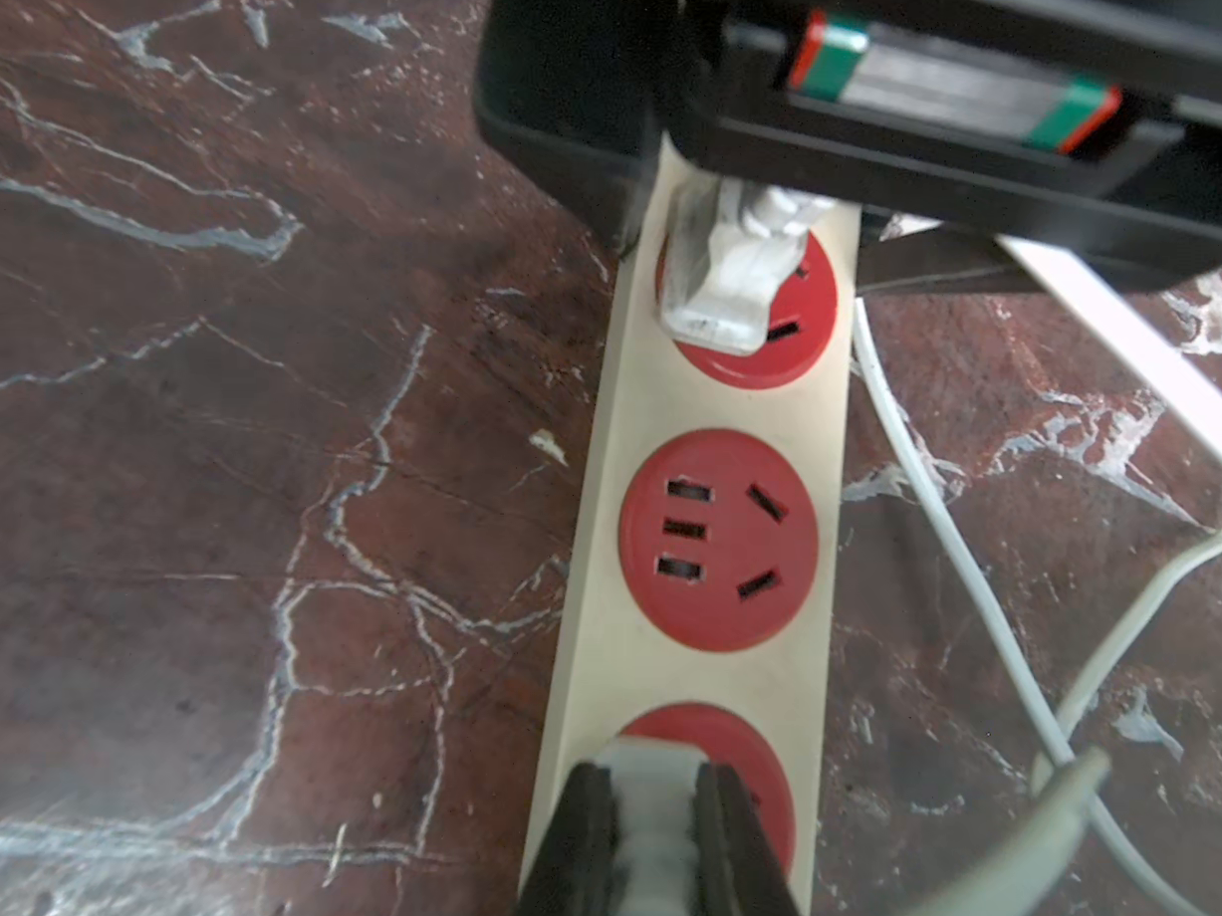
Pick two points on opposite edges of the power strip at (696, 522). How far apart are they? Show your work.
Physical size ≈ 4.9 cm
Opposite edges: (581, 504), (836, 544)
Size in pixels = √((836 - 581)² + (544 - 504)²) = 258 px
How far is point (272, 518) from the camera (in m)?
0.127
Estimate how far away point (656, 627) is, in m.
0.117
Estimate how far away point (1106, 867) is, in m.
0.174
